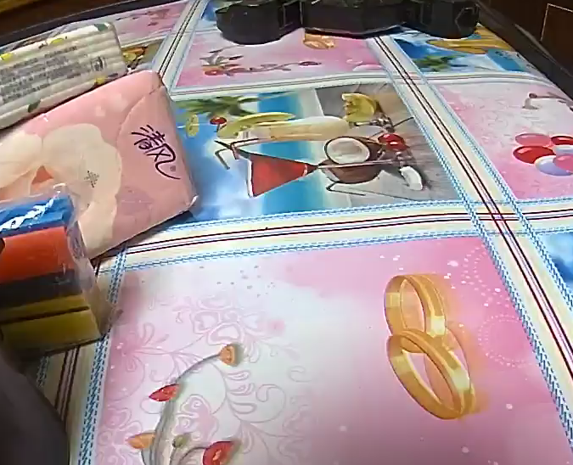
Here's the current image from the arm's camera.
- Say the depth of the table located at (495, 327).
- Approx. 14.0 cm.
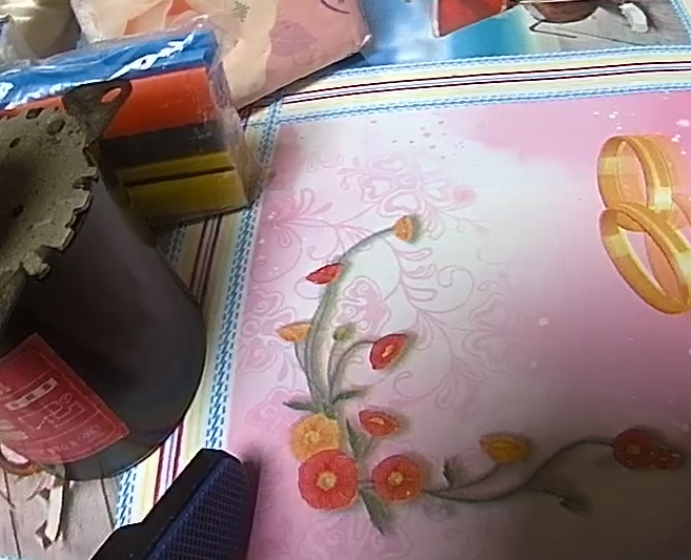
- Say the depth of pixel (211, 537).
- Approx. 10.0 cm.
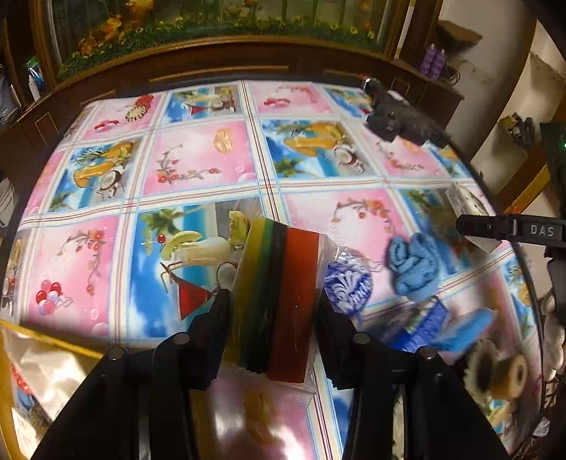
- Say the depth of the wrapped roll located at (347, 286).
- Approx. 15.1 cm.
